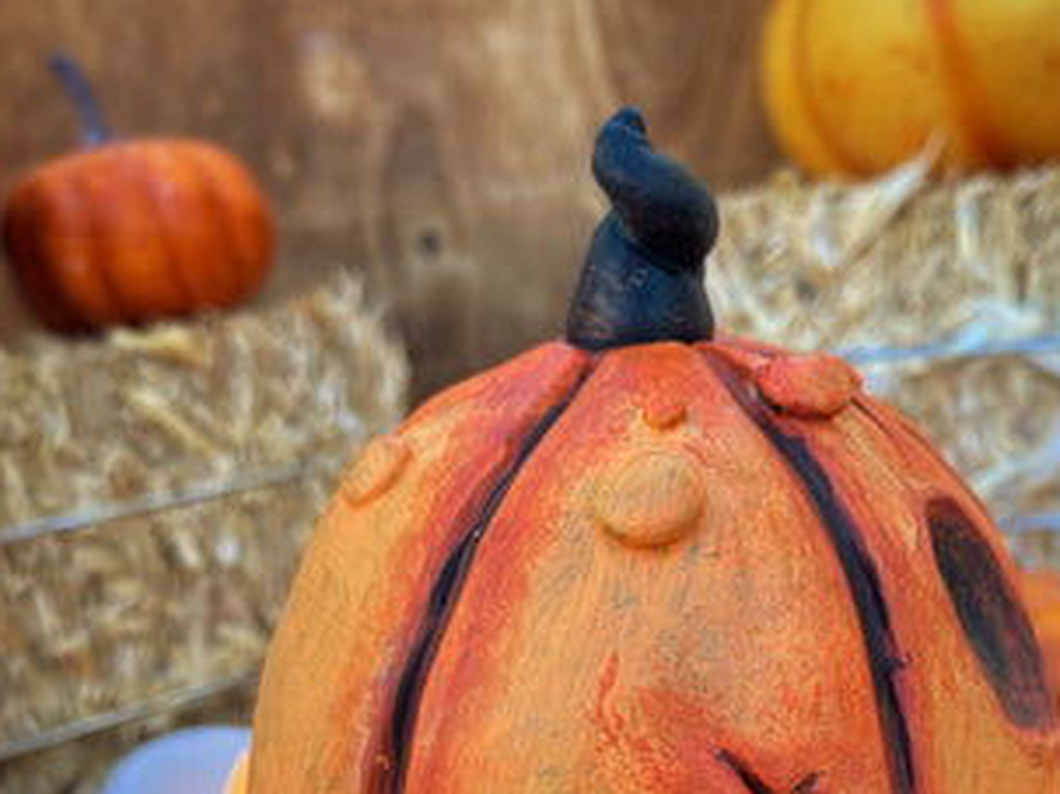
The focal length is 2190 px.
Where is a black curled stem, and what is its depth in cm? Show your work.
Pixel: (641, 246)
Endpoints: (638, 344), (641, 117)
Size in the image = √((641 - 638)² + (344 - 117)²) = 227 px
Real size ≈ 2.2 cm
Distance from the camera = focal length · real size / size in the image = 2190 · 2.2 / 227 = 21.2 cm
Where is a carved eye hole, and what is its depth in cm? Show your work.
Pixel: (991, 617)
Endpoints: (939, 501), (1040, 729)
Size in the image = √((1040 - 939)² + (729 - 501)²) = 249 px
Real size ≈ 2.4 cm
Distance from the camera = focal length · real size / size in the image = 2190 · 2.4 / 249 = 21.1 cm
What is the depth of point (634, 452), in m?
0.202
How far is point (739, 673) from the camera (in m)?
0.197
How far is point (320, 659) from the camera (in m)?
0.210
